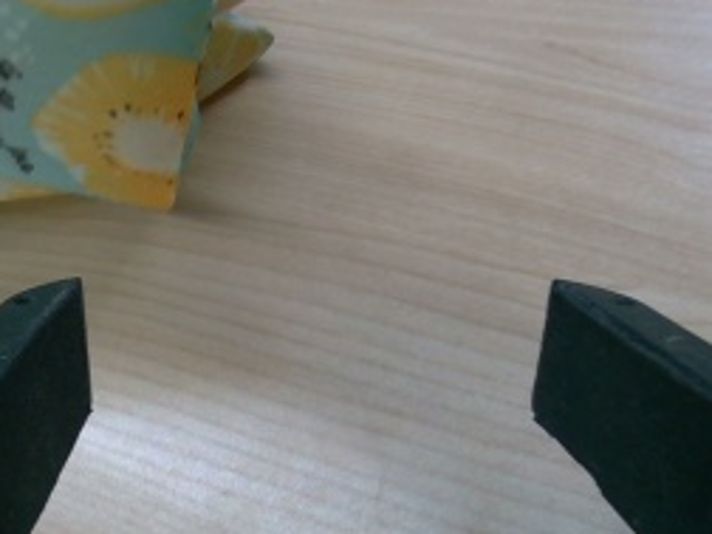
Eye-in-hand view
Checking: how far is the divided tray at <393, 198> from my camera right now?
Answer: divided tray not visible
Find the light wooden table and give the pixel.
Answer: <541, 120>
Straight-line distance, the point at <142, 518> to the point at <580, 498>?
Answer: ~0.094 m
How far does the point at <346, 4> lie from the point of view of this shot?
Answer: ~0.243 m
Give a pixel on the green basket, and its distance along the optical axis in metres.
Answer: not in the image
